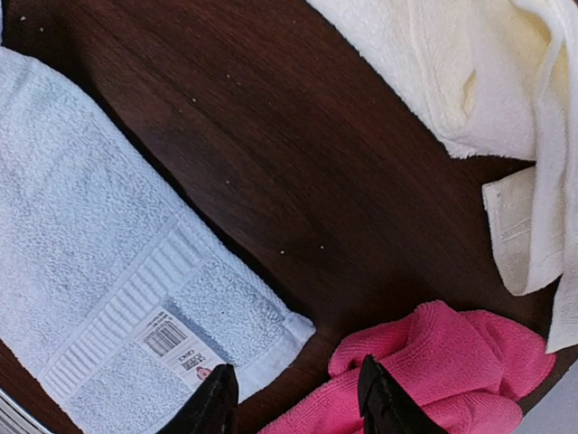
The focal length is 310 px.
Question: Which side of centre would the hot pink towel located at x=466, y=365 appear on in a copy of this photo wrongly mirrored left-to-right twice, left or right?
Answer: right

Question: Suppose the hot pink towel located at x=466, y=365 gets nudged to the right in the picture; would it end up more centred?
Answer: no

